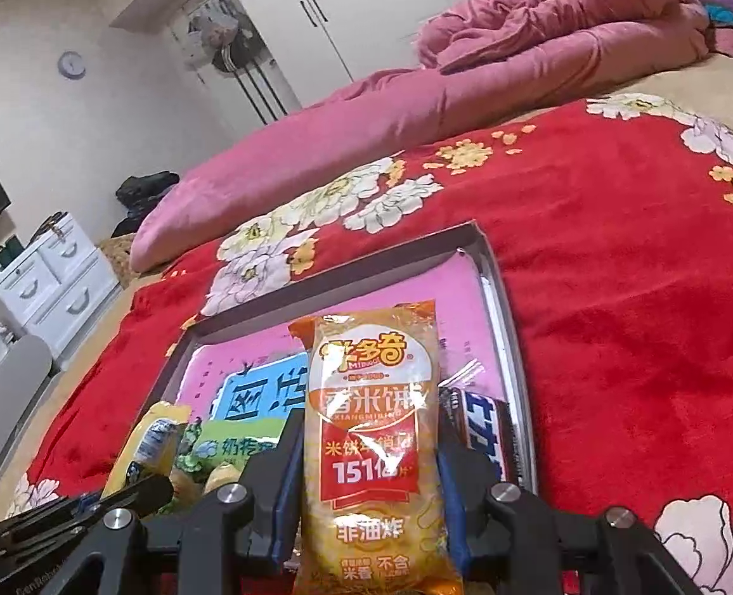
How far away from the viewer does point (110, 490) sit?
15.9 centimetres

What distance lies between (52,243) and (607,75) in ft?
6.209

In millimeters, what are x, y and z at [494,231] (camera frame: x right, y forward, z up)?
(98, 286, 51)

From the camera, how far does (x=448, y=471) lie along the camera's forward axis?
0.278 ft

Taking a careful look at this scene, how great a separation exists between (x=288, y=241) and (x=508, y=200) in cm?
25.3

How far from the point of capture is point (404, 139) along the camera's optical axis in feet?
1.886

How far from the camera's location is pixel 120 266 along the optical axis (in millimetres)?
1516

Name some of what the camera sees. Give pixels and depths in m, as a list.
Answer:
- orange rice-cracker pack (375, 457): 0.090 m

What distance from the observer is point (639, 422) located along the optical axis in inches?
5.40

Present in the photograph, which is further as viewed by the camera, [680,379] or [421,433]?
[680,379]

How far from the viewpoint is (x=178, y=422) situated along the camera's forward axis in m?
0.191

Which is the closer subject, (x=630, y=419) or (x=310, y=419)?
(x=310, y=419)

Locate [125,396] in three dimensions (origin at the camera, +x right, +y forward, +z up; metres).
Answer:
(-0.285, 0.385, -0.113)

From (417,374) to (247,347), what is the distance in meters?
0.267

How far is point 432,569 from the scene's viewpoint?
76 millimetres

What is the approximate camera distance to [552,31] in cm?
53.3

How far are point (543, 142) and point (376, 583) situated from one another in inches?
16.20

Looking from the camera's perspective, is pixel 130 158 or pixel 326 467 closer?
pixel 326 467
